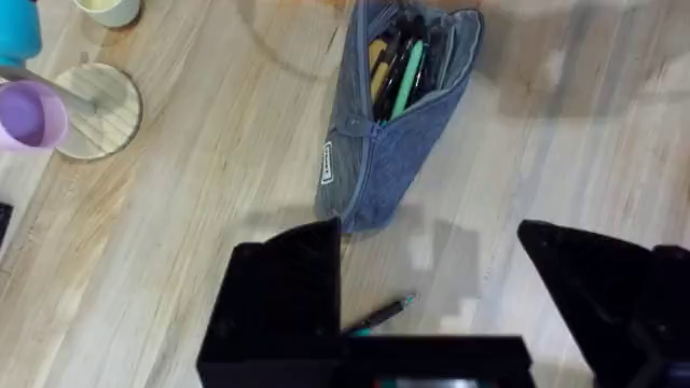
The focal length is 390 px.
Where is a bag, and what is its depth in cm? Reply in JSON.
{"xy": [394, 129], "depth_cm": 32.4}
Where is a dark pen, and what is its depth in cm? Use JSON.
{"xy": [383, 314], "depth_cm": 37.6}
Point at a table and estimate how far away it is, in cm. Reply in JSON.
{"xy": [195, 205], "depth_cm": 39.7}
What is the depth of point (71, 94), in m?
0.368
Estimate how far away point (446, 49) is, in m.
0.377
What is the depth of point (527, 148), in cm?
40.2
